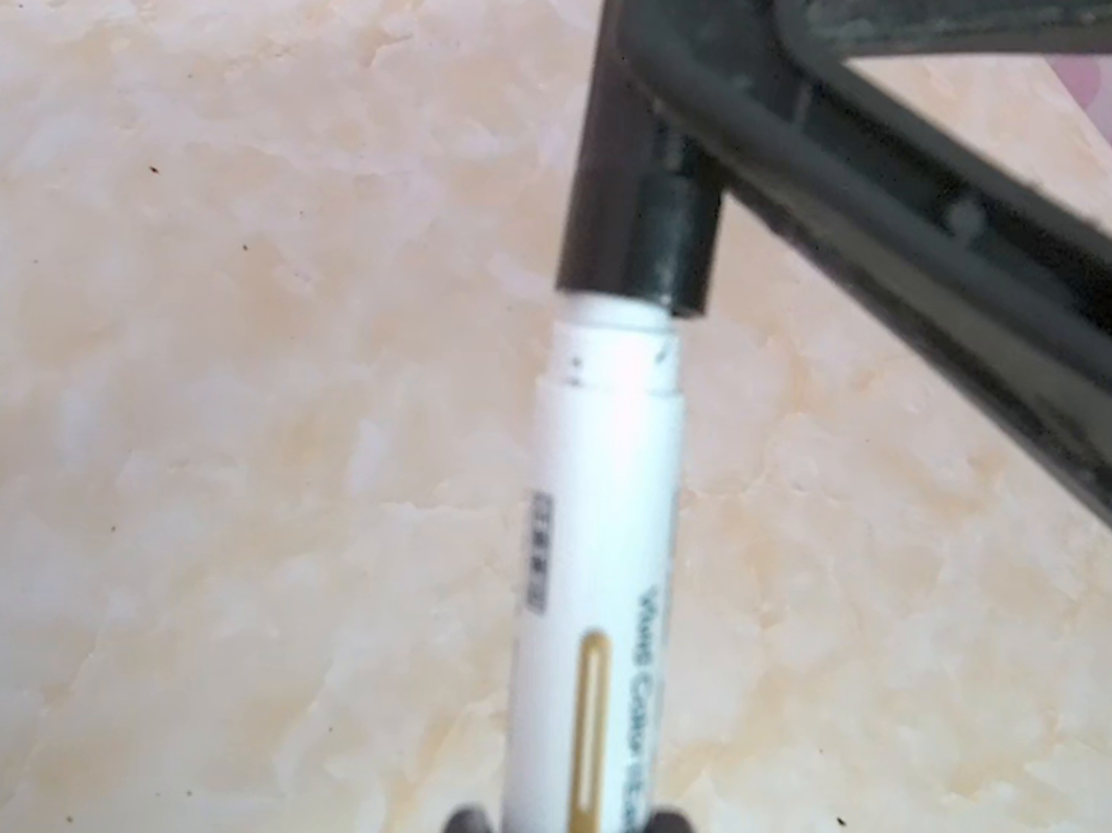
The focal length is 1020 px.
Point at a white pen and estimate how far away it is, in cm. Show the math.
Pixel: (591, 621)
Edges: (508, 743), (653, 756)
Apparent span = sqrt((653 - 508)**2 + (756 - 743)**2) = 146 px
True span ~ 1.2 cm
Depth = focal length * true span / apparent span = 1020 * 1.2 / 146 = 8.4 cm
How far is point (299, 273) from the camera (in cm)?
33.9
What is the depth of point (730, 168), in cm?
8.9
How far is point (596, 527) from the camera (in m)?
0.080
